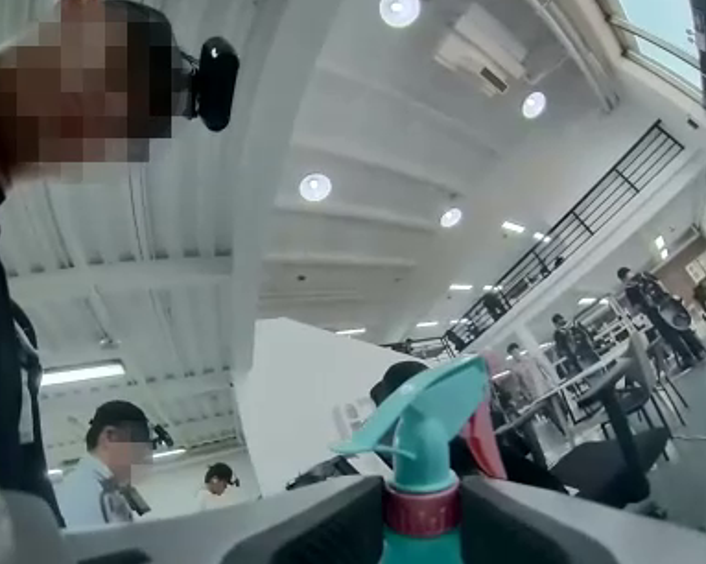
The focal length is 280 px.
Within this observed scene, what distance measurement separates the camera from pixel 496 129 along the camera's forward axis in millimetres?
5179

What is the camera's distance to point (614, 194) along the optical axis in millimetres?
3877

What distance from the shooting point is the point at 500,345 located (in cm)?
573.5

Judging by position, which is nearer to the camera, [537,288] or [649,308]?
[649,308]

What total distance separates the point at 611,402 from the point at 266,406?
331.4 centimetres

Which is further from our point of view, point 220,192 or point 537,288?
point 537,288

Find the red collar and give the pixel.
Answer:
(421, 509)

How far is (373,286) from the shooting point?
8.05 meters

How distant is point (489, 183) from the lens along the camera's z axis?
6228mm

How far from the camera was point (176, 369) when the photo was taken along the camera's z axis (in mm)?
3069

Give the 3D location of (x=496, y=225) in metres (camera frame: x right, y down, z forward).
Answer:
(3.427, -1.499, 6.277)

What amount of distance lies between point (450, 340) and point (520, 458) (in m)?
7.19

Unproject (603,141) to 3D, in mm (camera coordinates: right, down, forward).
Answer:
(4647, -3120, 3980)

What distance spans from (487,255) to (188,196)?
6985mm

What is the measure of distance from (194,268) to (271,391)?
1917mm

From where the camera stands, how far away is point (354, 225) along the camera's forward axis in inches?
254.58

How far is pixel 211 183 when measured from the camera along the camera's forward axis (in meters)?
1.73

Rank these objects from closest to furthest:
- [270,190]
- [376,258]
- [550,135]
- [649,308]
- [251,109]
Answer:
[251,109]
[270,190]
[649,308]
[550,135]
[376,258]
